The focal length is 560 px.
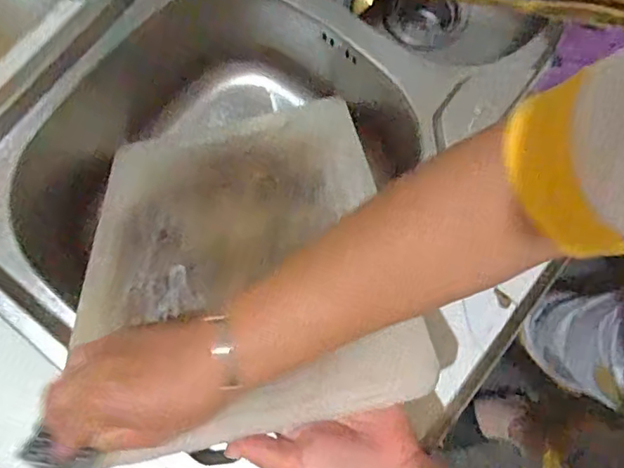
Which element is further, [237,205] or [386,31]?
[386,31]

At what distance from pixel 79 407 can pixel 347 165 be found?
0.32 meters

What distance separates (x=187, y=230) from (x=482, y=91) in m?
0.30

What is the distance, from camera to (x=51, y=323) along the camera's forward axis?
1.574 feet

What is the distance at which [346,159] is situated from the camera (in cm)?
55.0

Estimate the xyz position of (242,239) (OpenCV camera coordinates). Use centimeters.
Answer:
(-6.2, 0.5, 50.0)

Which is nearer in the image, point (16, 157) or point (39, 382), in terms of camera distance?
point (39, 382)

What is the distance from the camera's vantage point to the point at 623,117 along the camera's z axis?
23.8 cm

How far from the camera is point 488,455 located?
1.08 metres

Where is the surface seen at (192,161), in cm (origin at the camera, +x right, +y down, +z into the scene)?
(-13.4, -8.1, 62.1)

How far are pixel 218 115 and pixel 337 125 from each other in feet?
0.57

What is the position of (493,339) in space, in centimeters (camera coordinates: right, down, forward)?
(15.0, 8.7, 46.3)

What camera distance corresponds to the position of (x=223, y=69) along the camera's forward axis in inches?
26.91

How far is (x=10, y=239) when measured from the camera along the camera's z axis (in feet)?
1.66

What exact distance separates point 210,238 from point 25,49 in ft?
0.85

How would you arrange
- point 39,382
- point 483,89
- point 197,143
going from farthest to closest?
1. point 197,143
2. point 483,89
3. point 39,382

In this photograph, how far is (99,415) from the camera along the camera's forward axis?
33.7cm

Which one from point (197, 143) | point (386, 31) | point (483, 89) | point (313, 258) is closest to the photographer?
point (313, 258)

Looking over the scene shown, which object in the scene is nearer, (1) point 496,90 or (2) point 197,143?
(1) point 496,90

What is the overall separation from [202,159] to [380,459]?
38.8cm

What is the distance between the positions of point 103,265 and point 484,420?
863 mm

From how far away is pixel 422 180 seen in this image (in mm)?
322

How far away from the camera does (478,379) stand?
1.523 ft
